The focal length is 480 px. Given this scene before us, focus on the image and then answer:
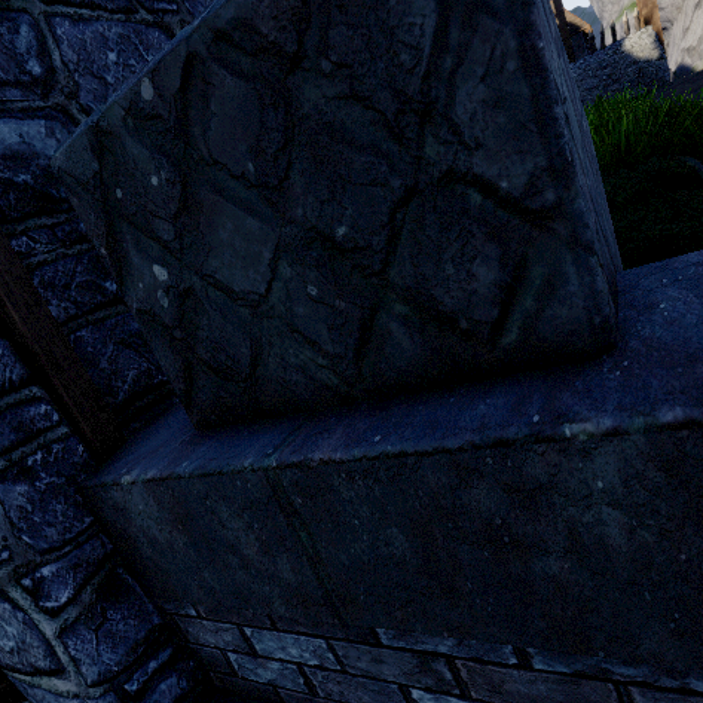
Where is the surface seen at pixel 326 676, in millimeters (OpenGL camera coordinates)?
(-80, -1039, -1455)

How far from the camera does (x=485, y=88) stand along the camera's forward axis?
90cm

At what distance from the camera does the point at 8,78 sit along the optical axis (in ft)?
6.62

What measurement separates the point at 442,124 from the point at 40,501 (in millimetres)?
1660

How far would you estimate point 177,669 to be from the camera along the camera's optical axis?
1795 millimetres

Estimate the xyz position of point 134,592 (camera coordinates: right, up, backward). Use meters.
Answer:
(-0.82, -0.92, -1.74)

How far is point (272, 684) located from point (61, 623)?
76 centimetres

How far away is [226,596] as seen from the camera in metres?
1.50

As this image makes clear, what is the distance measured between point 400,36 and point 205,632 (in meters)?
1.91

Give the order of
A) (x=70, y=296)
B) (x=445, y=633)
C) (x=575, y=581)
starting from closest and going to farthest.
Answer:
(x=575, y=581) < (x=445, y=633) < (x=70, y=296)

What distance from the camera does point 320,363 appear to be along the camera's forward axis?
131 cm

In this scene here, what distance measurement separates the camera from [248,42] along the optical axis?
1053 mm

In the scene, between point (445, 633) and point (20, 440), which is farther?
point (20, 440)

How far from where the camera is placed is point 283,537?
124 centimetres

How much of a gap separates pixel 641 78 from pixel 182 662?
112 feet

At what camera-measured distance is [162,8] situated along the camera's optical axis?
287 centimetres

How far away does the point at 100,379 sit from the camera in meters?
2.04

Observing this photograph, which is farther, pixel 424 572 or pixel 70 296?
pixel 70 296

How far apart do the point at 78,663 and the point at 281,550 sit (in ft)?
3.25

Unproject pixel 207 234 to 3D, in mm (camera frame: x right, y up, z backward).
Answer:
(-391, 314, -1305)

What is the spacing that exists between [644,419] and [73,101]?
2.61 meters

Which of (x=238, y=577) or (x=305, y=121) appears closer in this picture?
(x=305, y=121)

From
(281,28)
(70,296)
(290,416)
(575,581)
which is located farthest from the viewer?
(70,296)
